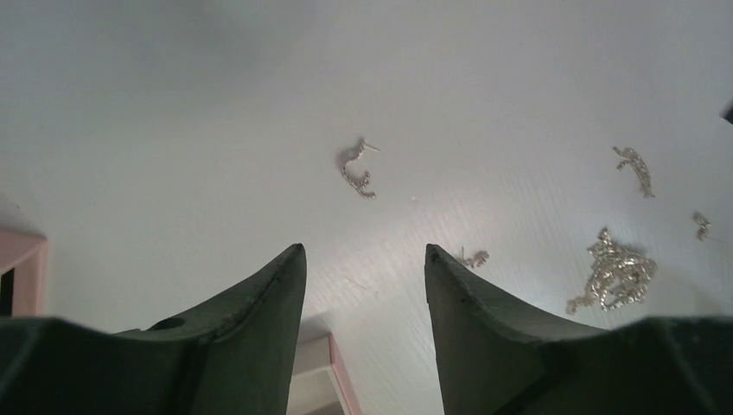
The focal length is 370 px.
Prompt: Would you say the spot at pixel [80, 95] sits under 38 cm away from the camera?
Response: yes

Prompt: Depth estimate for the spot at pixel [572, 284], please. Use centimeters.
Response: 29.0 cm

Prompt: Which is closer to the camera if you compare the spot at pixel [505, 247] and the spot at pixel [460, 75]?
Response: the spot at pixel [460, 75]

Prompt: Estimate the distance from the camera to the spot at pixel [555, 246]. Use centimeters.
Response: 27.4 cm

